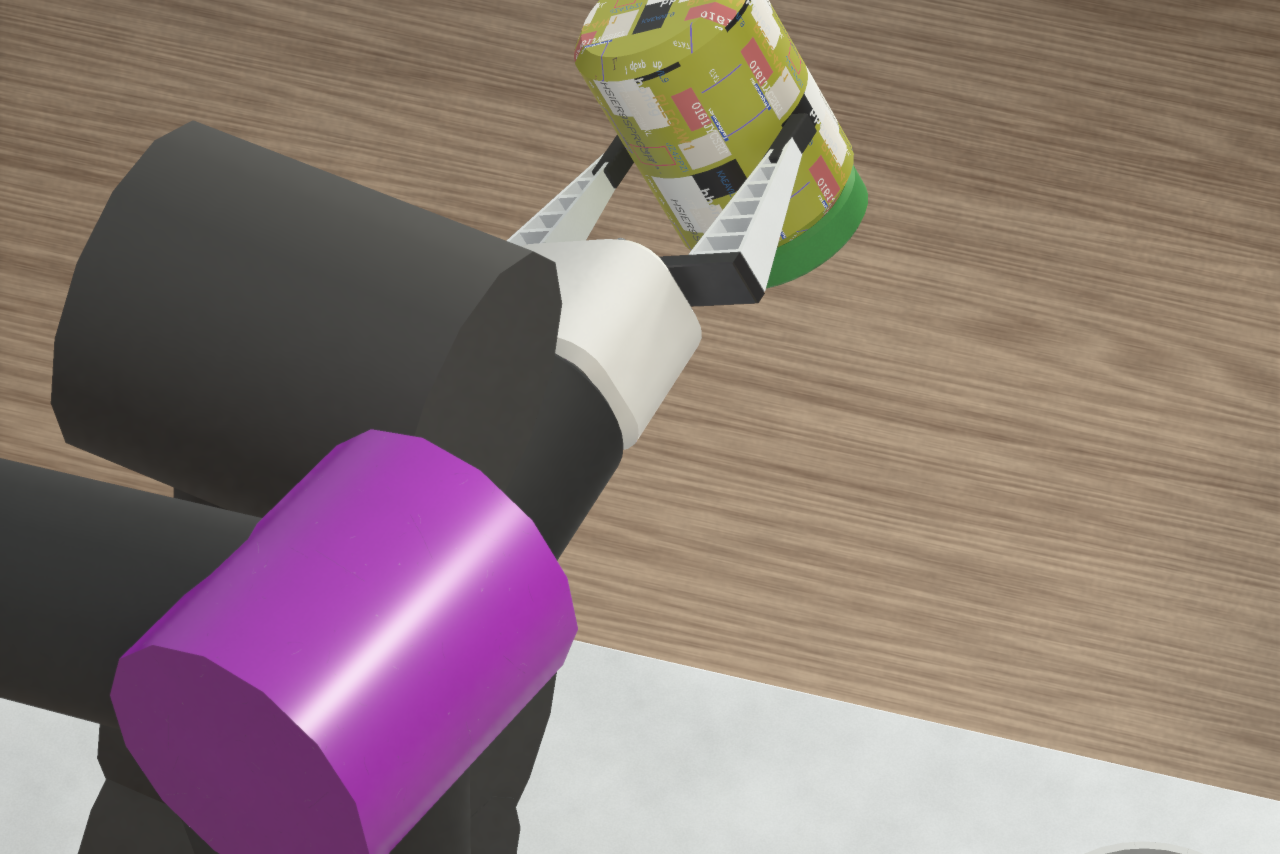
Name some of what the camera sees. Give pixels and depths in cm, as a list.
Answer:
- jar (720, 117): 149.6 cm

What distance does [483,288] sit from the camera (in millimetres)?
1193

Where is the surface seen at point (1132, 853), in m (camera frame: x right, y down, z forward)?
(0.170, 0.147, 1.496)

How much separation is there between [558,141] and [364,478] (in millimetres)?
1947

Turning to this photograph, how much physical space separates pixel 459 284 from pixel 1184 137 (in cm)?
186.1

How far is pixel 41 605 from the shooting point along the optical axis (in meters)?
1.053

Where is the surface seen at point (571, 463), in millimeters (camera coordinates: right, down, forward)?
(-22, 12, 1415)

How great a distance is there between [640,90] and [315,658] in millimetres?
525

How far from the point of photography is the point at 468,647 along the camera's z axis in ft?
3.355

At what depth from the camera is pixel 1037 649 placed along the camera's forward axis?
268.9cm

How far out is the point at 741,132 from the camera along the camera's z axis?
150.1 centimetres

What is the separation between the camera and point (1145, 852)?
1.496 meters

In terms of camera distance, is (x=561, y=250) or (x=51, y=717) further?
(x=51, y=717)

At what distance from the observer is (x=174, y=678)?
3.320 ft

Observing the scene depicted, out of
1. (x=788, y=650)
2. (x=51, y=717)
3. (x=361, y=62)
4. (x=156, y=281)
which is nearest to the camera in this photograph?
(x=156, y=281)

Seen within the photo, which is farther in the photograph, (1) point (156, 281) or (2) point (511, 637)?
(1) point (156, 281)

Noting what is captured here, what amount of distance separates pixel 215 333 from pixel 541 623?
0.196m

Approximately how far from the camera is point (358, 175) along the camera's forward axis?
2945 millimetres
